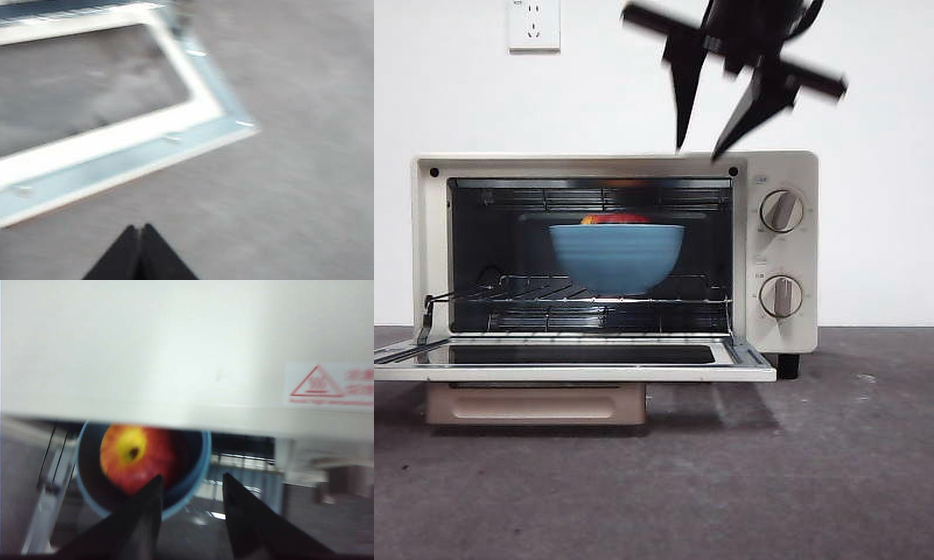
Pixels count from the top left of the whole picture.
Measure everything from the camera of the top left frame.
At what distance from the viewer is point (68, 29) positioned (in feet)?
1.34

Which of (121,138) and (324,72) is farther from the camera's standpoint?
(324,72)

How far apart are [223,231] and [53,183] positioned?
0.16m

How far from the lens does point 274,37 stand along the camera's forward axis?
58.5cm

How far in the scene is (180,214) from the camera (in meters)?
0.40

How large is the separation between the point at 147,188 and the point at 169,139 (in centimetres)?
4.7

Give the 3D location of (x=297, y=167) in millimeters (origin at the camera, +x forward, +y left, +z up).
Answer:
(489, -107, -26)

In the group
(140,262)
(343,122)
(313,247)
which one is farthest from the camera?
(343,122)

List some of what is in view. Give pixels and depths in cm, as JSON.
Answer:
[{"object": "door", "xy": [46, 169], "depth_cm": 31.7}]

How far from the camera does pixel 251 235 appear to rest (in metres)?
0.42

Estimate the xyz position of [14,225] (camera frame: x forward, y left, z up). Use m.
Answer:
(0.330, 0.118, -0.059)

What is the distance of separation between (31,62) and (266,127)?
23.7cm

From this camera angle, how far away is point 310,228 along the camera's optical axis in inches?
17.92

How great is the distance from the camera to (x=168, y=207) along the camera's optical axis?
0.40 meters

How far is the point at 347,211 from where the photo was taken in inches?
19.23

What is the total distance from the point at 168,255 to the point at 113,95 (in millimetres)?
339

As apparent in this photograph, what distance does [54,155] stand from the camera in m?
0.33

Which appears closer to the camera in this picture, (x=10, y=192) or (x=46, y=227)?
(x=10, y=192)
